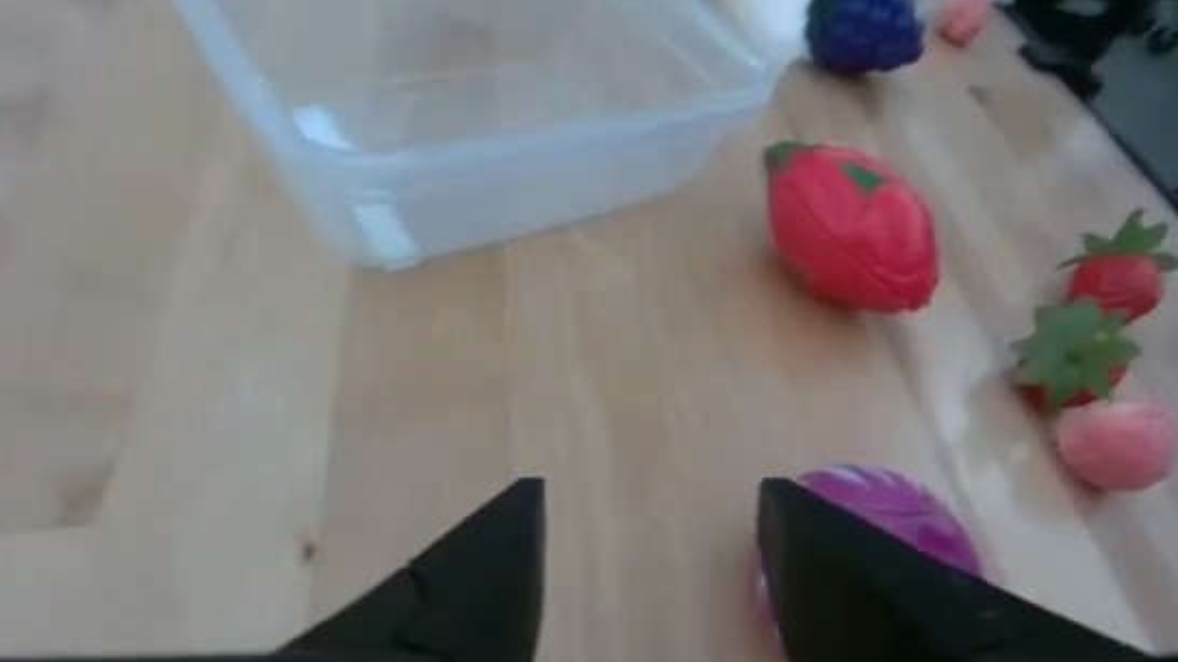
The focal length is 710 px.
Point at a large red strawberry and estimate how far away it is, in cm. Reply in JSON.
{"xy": [1120, 265], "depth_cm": 28.0}
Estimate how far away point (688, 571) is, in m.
0.186
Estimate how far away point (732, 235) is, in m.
0.275
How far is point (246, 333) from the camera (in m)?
0.194
